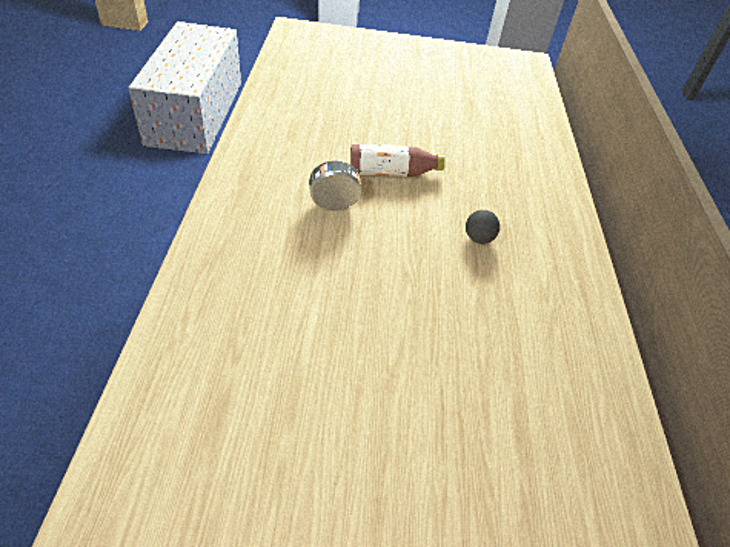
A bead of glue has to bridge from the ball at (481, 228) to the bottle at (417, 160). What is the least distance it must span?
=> 13.1 centimeters
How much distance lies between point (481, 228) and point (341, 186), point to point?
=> 23.5 centimeters
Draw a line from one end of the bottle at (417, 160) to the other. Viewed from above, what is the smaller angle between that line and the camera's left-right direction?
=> 3 degrees
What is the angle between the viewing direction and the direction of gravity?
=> 41 degrees
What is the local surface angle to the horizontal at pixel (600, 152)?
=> 90 degrees
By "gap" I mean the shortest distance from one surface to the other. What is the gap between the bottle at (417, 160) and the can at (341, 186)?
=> 4.7 centimeters
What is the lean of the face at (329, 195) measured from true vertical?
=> 0 degrees
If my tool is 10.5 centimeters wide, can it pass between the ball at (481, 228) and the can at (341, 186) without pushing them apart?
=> yes
